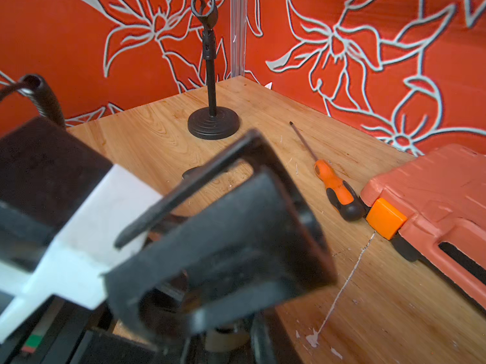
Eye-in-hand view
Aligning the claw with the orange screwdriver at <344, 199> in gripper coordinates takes 15.4 centimetres to the right and 7.2 centimetres down.
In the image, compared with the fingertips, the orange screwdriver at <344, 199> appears higher.
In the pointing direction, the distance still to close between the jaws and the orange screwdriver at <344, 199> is 18.2 centimetres.
